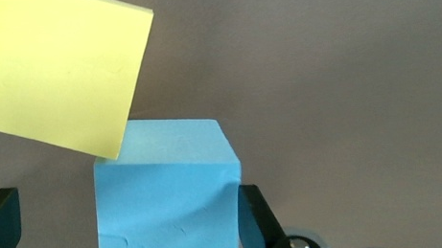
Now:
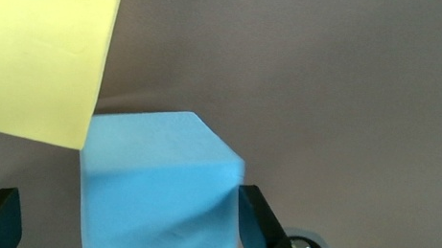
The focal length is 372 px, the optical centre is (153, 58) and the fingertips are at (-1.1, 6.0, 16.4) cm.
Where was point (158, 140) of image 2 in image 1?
[170, 142]
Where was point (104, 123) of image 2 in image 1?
[129, 127]
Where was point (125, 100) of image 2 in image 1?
[153, 109]
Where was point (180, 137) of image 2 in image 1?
[192, 140]
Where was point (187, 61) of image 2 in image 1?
[211, 77]
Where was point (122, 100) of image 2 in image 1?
[150, 109]
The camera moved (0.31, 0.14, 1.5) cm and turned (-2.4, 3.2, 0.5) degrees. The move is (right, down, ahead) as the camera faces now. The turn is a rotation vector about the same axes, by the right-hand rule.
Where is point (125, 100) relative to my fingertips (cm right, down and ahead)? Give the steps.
Match in image 1: (153, 109)
Lens distortion: small
Without the rotation = (153, 109) rotated by (2.4, -3.2, -0.5) degrees = (133, 93)
Shift in x = 133 - 125 = 8 px, too small to triangulate
Depth ≈ 19.0 cm
Right of the camera = (x - centre x) * depth / focal length = (125 - 153) * 19.0 / 372 = -1.4 cm
Down from the camera = (y - centre y) * depth / focal length = (100 - 58) * 19.0 / 372 = 2.1 cm
Offset = (right, down, depth) - fingertips = (-1.4, 2.1, 19.0) - (-1.1, 6.0, 16.4) = (-0.3, -3.9, 2.6) cm
If I closed now, would that point be between the fingertips? no
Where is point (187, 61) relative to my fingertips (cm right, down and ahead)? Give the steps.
Match in image 1: (211, 77)
Lens distortion: small
Without the rotation = (211, 77) rotated by (2.4, -3.2, -0.5) degrees = (190, 61)
Shift in x = 190 - 187 = 3 px, too small to triangulate
Depth ≈ 18.8 cm
Right of the camera = (x - centre x) * depth / focal length = (187 - 153) * 18.8 / 372 = 1.7 cm
Down from the camera = (y - centre y) * depth / focal length = (61 - 58) * 18.8 / 372 = 0.2 cm
Offset = (right, down, depth) - fingertips = (1.7, 0.2, 18.8) - (-1.1, 6.0, 16.4) = (2.8, -5.8, 2.4) cm
If I closed now, would that point be between the fingertips? no
